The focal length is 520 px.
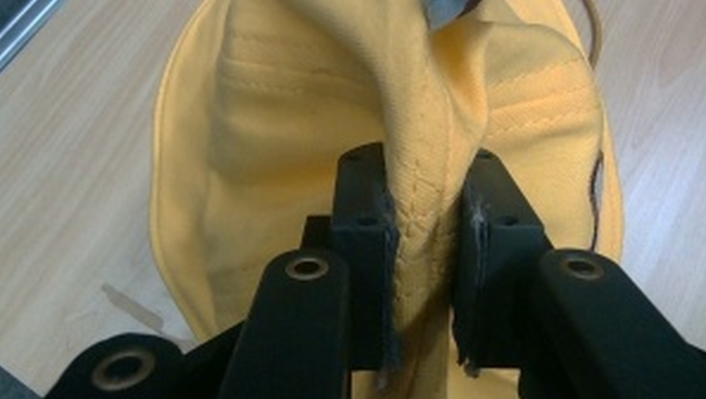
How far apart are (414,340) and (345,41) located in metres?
0.058

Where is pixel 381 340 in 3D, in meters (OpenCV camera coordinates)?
(0.005, 0.023, 0.084)

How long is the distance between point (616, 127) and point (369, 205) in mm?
364

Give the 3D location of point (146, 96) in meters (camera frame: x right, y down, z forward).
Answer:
(-0.169, -0.085, 0.421)

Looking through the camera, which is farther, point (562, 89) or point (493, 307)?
point (562, 89)

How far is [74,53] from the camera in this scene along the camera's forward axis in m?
0.436

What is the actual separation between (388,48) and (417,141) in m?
0.017

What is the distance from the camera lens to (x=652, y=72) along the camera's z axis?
0.396 m

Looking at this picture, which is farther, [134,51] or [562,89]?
[134,51]

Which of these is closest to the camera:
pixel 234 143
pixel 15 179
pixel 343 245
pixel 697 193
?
pixel 343 245

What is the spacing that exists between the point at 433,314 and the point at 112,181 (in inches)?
14.54

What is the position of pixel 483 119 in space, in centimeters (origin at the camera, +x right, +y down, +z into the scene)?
(2.4, -1.5, 9.5)

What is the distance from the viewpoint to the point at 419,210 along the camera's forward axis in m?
0.090

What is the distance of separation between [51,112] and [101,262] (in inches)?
5.38

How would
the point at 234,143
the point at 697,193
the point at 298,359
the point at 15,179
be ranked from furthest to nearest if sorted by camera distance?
the point at 15,179 → the point at 697,193 → the point at 234,143 → the point at 298,359

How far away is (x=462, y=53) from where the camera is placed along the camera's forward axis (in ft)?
0.305

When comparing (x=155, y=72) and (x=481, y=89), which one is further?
(x=155, y=72)

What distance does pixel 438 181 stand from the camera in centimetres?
9.0

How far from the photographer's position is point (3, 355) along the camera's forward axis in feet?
1.237

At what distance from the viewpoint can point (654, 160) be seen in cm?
37.8

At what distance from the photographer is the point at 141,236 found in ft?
1.288

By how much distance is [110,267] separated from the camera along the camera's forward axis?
1.271ft

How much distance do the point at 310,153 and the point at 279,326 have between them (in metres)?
0.078
